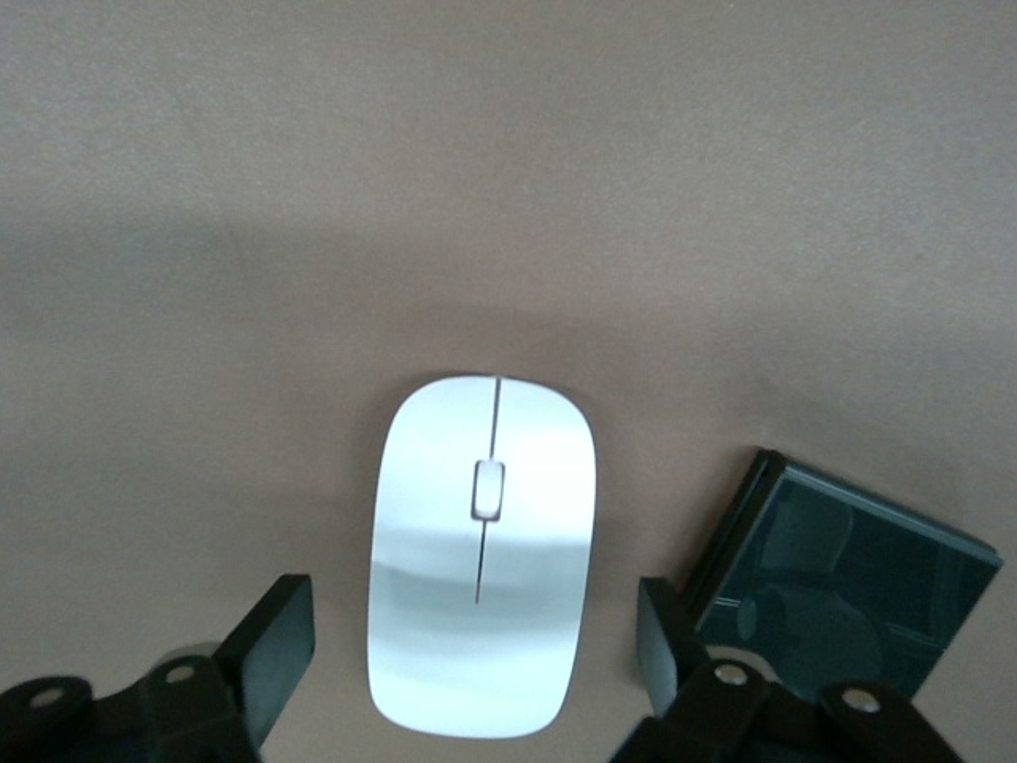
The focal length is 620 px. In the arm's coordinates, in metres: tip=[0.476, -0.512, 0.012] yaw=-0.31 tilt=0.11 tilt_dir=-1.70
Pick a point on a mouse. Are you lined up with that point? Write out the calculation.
Mouse: pixel (482, 550)
Where the gripper would land: (474, 621)
Offset right in the picture ≈ 0.003 m
Offset up in the picture ≈ 0.023 m
Picture right, in the arm's axes = (cos(yaw), sin(yaw)) = (cos(-0.31), sin(-0.31)) = (0.952, -0.305)
Picture up, in the arm's axes = (-sin(yaw), cos(yaw)) = (0.305, 0.952)
Move = offset right × picture right + offset up × picture up = 0.003 × (0.952, -0.305) + 0.023 × (0.305, 0.952) = (0.010, 0.021) m
Target = tip + move = (0.476, -0.512) + (0.010, 0.021) = (0.486, -0.491) m
Distance to move = √(0.010² + 0.021²) = 0.023 m
Lined up (within 0.02 m)? 0.023 ≥ 0.02, so no
